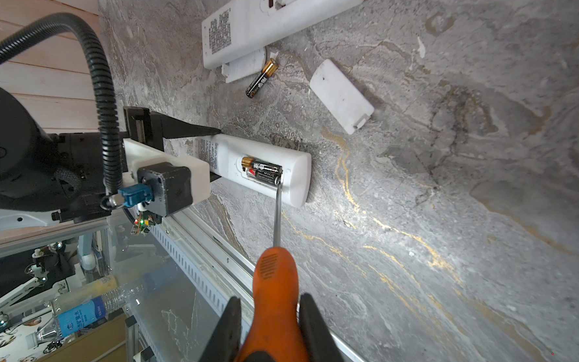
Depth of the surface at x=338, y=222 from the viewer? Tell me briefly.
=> The camera sees the surface at x=338, y=222 at a depth of 20.4 centimetres.
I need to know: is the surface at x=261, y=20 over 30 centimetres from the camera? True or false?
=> False.
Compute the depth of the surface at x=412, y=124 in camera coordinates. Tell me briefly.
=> The surface at x=412, y=124 sits 16.2 centimetres from the camera.
